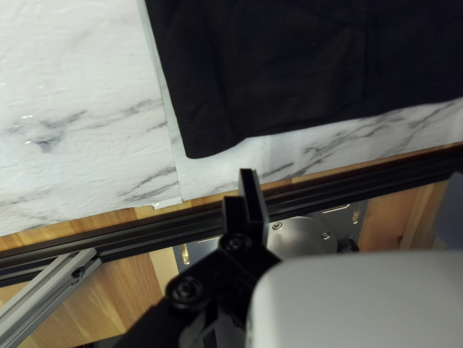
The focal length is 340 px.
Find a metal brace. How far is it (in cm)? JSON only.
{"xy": [30, 303], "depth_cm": 22.8}
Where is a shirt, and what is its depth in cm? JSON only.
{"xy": [210, 132], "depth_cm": 21.9}
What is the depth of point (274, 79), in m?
0.21
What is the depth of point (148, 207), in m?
0.27
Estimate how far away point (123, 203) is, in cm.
25.8
